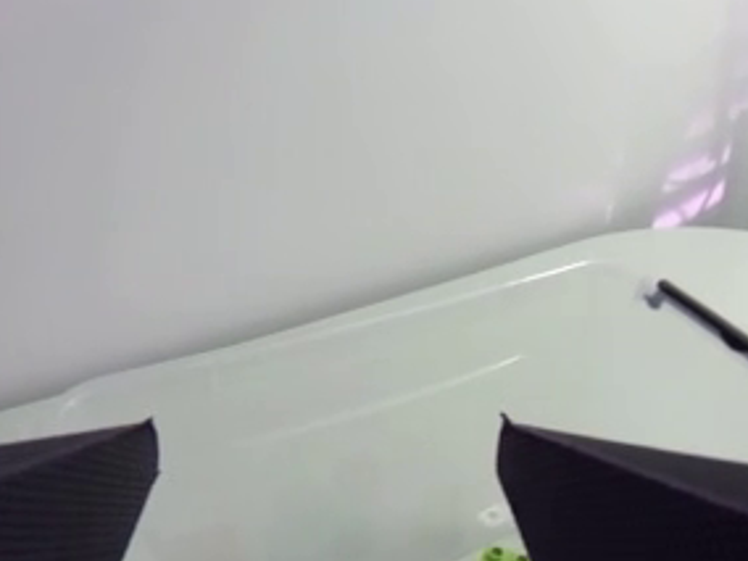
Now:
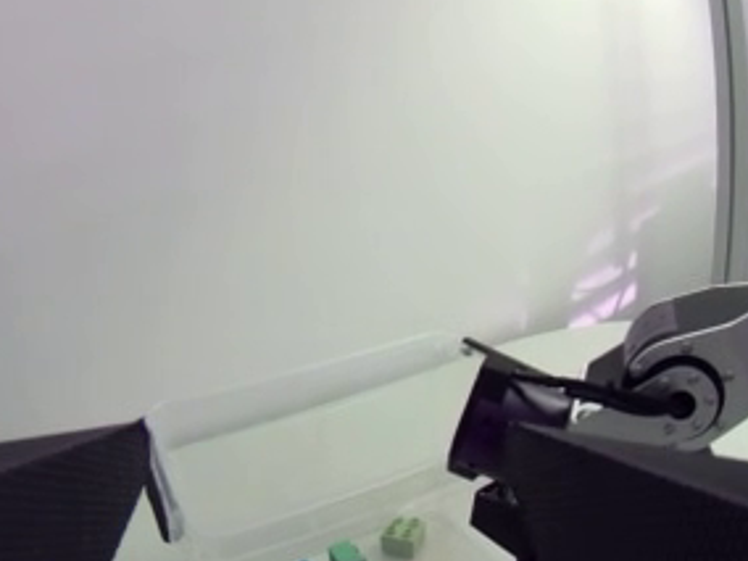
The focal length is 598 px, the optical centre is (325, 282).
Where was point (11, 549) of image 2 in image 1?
on the gripper
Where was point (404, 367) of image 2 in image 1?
[543, 317]
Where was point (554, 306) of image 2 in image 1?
[643, 197]
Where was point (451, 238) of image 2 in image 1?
[544, 96]
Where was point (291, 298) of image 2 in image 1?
[323, 162]
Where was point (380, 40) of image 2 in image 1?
out of view
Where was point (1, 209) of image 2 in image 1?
out of view
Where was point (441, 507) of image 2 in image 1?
out of view
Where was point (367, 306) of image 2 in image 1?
[428, 179]
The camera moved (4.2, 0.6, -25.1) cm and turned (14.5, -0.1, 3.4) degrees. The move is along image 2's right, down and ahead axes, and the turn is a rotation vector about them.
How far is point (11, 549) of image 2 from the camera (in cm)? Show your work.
Same point in image 1: it moves with the camera, so can't triangulate
Depth ≈ 5.9 cm
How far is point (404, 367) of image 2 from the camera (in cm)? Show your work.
Same point in image 1: (543, 317)
Lens distortion: too large to triangulate
Depth ≈ 52.0 cm
